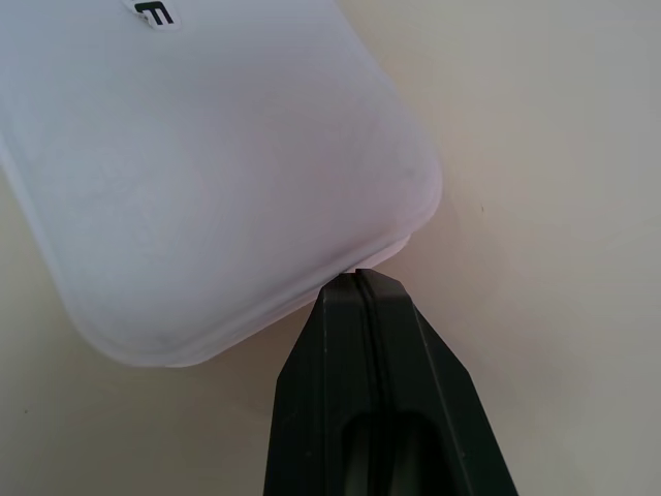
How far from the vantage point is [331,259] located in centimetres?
8.8

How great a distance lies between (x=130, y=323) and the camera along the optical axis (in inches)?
3.16

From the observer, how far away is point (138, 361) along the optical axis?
0.261ft

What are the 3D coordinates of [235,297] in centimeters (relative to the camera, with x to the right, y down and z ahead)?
(-1.8, 1.0, 8.3)

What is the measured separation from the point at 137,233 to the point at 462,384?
7.0cm

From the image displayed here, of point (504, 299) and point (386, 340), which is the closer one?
point (386, 340)

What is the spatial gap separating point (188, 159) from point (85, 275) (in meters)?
0.033

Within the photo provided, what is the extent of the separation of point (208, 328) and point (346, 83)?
71 mm

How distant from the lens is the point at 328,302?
7.2cm

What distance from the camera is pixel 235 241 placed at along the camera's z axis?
0.285ft

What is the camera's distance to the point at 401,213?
9.7 cm

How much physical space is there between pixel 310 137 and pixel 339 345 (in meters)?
0.055

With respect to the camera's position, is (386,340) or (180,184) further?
(180,184)

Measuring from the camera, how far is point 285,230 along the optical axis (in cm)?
8.9

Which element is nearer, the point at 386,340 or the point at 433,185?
the point at 386,340

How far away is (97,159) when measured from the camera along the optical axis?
91 millimetres

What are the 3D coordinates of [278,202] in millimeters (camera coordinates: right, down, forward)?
(-10, -10, 91)

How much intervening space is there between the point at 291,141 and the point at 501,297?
0.069 meters

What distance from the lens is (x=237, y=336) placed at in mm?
83

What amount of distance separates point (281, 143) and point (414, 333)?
2.17 inches

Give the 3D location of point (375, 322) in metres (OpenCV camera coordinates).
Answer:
(0.008, 0.013, 0.068)
